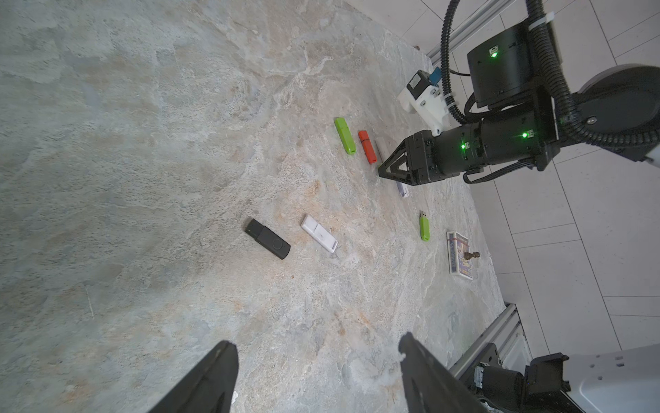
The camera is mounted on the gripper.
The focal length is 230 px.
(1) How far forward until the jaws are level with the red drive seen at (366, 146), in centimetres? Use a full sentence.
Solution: In the pointing direction, the distance still to close between the jaws and the red drive seen at (366, 146) is 33.7 centimetres.
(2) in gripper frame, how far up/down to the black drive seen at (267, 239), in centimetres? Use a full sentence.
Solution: The up/down move of the end effector in its own frame that lines it up with the black drive seen at (267, 239) is 4.4 centimetres down.
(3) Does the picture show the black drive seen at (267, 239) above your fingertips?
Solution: Yes.
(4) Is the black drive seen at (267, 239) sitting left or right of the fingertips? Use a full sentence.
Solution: With respect to the fingers, the black drive seen at (267, 239) is located on the left.
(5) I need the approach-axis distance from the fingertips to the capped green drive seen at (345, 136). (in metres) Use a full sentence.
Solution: In the gripper's forward direction, the gap from the tips to the capped green drive seen at (345, 136) measures 0.312 metres.
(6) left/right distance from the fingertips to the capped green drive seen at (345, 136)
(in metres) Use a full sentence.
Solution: To be in line with the capped green drive seen at (345, 136), the fingertips should slide 0.039 metres to the right.
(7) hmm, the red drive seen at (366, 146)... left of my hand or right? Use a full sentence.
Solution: With respect to the fingers, the red drive seen at (366, 146) is located on the right.
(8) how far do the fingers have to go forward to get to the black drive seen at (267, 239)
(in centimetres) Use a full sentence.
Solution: The remaining forward travel before the fingers are even with the black drive seen at (267, 239) is 14.8 centimetres.
